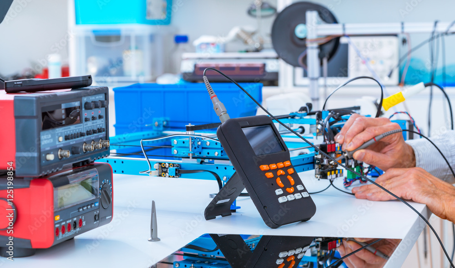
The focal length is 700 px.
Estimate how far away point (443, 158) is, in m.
1.480
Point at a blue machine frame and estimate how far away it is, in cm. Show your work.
Location: (202, 151)
Endpoints: (97, 160), (406, 137)
Size in pixels = √((406 − 97)² + (160 − 137)²) = 310 px
Actual size ≈ 56.0 cm
Depth = focal length × actual size / size in pixels = 700 × 56.0 / 310 = 126.5 cm
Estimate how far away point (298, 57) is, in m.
2.345
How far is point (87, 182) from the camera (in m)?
1.068
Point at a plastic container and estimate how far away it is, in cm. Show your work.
Location: (179, 105)
Endpoints: (115, 110), (261, 96)
Size in pixels = √((261 − 115)² + (110 − 96)²) = 147 px
Actual size ≈ 36.6 cm
Depth = focal length × actual size / size in pixels = 700 × 36.6 / 147 = 174.3 cm
